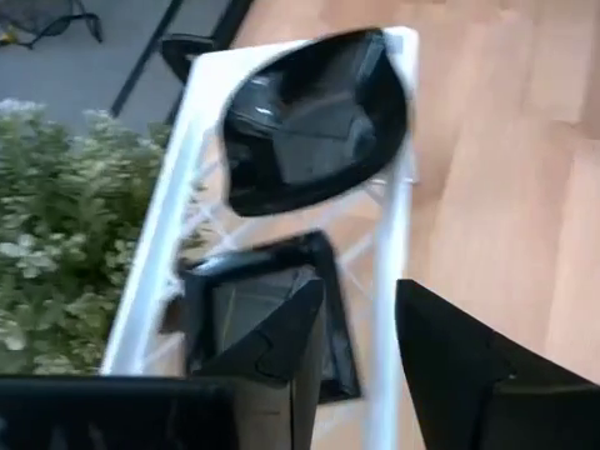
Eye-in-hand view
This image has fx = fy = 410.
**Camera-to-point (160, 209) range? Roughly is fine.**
9 in

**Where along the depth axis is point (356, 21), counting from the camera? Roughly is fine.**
18 in

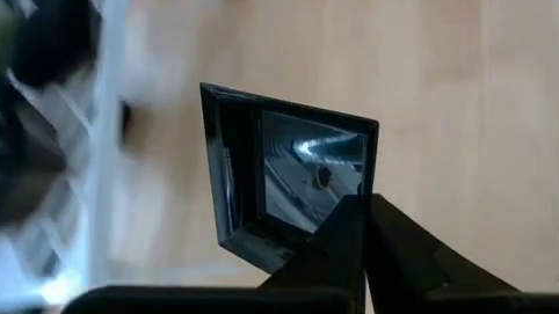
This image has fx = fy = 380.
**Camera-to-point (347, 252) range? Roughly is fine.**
3 in

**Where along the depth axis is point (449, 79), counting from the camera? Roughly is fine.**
11 in

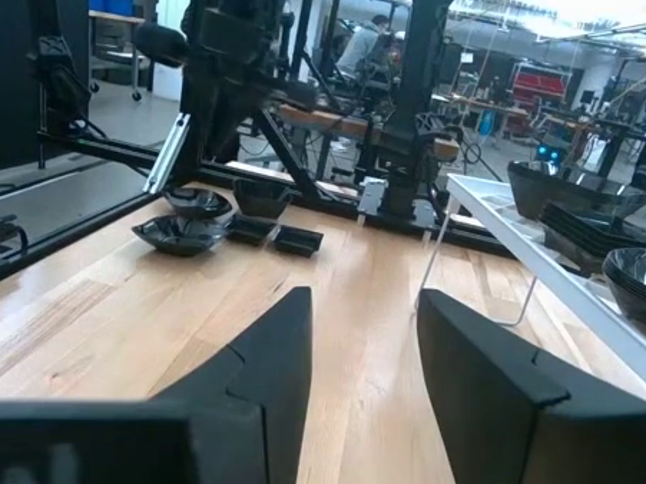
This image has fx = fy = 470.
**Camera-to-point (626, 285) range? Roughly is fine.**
9 in

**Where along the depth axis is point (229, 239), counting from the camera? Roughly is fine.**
24 in

